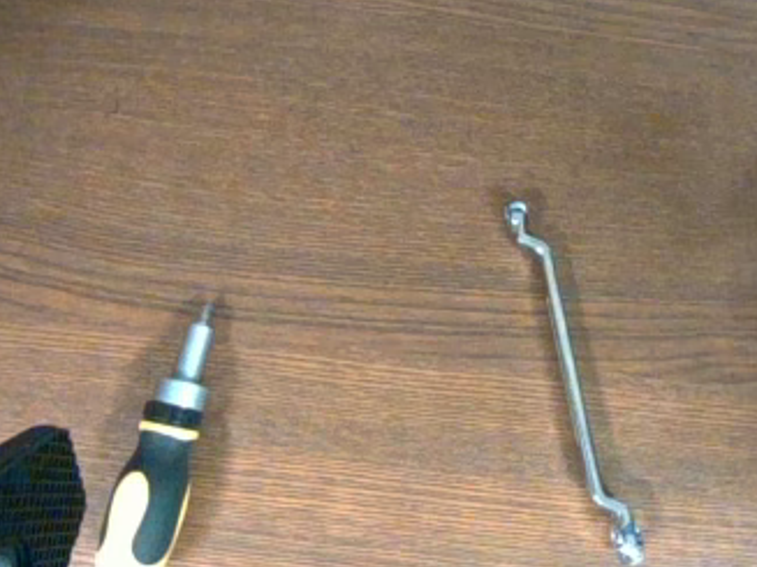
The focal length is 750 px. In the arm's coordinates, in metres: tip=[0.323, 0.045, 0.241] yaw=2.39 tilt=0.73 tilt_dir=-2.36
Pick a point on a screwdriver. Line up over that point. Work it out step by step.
Screwdriver: pixel (151, 489)
Spot straight below the gripper: (413, 426)
Offset right in the picture ≈ -0.104 m
Offset up in the picture ≈ -0.025 m
Picture right, in the arm's axes = (cos(yaw), sin(yaw)) = (cos(2.39), sin(2.39)) = (-0.731, 0.683)
Picture up, in the arm's axes = (-sin(yaw), cos(yaw)) = (-0.683, -0.731)
Move = offset right × picture right + offset up × picture up = -0.104 × (-0.731, 0.683) + (-0.025) × (-0.683, -0.731) = (0.093, -0.053) m
Target = tip + move = (0.323, 0.045) + (0.093, -0.053) = (0.416, -0.008) m
Length of the move = √(0.093² + (-0.053)²) = 0.107 m
Lined up before the move (within 0.02 m)? 0.107 ≥ 0.02, so no
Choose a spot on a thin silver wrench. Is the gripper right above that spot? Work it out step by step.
Thin silver wrench: pixel (626, 531)
Spot straight below the gripper: (413, 426)
Offset right in the picture ≈ 0.090 m
Offset up in the picture ≈ -0.042 m
Picture right, in the arm's axes = (cos(yaw), sin(yaw)) = (cos(2.39), sin(2.39)) = (-0.731, 0.683)
Picture up, in the arm's axes = (-sin(yaw), cos(yaw)) = (-0.683, -0.731)
Move = offset right × picture right + offset up × picture up = 0.090 × (-0.731, 0.683) + (-0.042) × (-0.683, -0.731) = (-0.037, 0.092) m
Target = tip + move = (0.323, 0.045) + (-0.037, 0.092) = (0.286, 0.137) m
Length of the move = √((-0.037)² + 0.092²) = 0.099 m
Lined up (within 0.02 m)? 0.099 ≥ 0.02, so no
